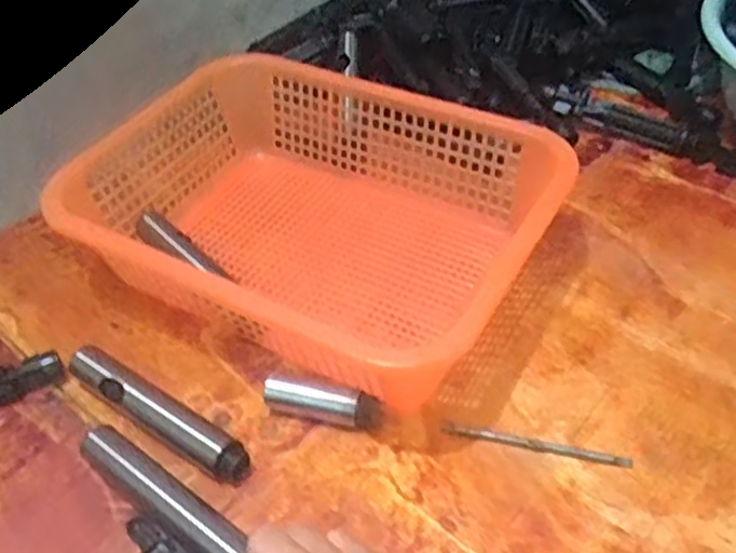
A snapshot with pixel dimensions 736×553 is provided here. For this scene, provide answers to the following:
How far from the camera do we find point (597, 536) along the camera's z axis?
430 millimetres

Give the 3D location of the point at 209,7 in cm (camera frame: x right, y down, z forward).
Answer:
(-15.2, -25.8, 71.2)

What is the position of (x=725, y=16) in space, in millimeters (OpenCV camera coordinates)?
(317, -230, 658)

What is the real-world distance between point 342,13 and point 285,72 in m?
0.186

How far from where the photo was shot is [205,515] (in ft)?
1.420

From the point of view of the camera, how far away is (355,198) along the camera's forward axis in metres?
0.639

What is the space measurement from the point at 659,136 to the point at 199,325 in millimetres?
432

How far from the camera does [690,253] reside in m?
0.580

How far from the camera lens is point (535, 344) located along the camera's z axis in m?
0.528

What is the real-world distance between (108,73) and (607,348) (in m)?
0.484

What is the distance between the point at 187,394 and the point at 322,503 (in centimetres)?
13.2

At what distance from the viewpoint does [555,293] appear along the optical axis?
0.560 m

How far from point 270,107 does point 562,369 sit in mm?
346

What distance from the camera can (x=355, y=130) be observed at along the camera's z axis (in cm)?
63.5

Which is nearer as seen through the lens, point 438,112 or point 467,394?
point 467,394

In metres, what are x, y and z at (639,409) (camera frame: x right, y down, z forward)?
(0.178, 0.087, 0.487)

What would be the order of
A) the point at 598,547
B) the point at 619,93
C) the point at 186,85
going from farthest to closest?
the point at 619,93 → the point at 186,85 → the point at 598,547

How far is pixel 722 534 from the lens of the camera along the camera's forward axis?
0.427 meters

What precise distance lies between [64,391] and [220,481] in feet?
0.477

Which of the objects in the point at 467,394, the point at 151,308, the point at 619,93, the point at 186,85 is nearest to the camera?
the point at 467,394

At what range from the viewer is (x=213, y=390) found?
517mm

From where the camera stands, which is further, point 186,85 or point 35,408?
point 186,85

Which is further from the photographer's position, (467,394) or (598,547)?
(467,394)
